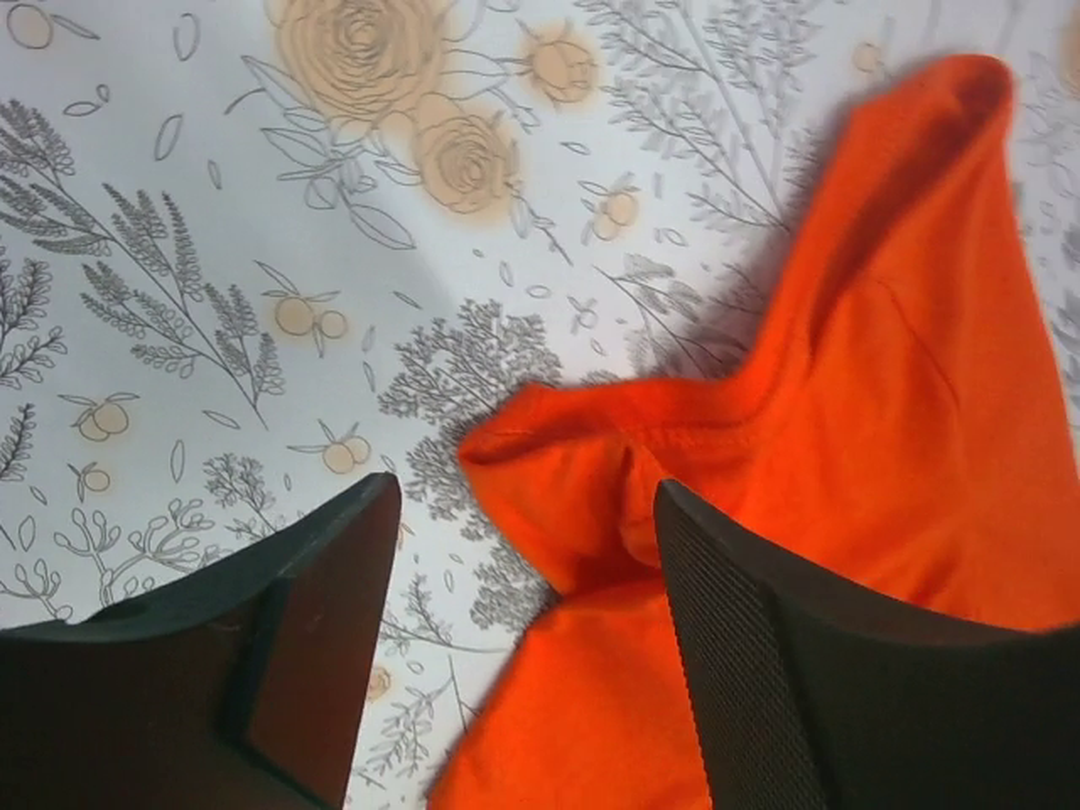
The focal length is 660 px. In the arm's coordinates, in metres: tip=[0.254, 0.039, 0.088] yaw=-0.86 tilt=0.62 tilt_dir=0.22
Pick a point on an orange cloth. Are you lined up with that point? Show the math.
Orange cloth: at (886, 437)
Spot straight below the gripper: (451, 393)
Offset right in the image ≈ 0.173 m
Offset up in the image ≈ -0.031 m
Image right, in the arm's axes = (cos(yaw), sin(yaw)) = (cos(-0.86), sin(-0.86)) = (0.652, -0.758)
Image up, in the arm's axes = (-sin(yaw), cos(yaw)) = (0.758, 0.652)
Move = offset right × image right + offset up × image up = 0.173 × (0.652, -0.758) + (-0.031) × (0.758, 0.652) = (0.089, -0.151) m
New position = tip + move = (0.254, 0.039) + (0.089, -0.151) = (0.343, -0.112) m
Length of the move = √(0.089² + (-0.151)²) = 0.175 m
Lined up (within 0.02 m)? 0.175 ≥ 0.02, so no
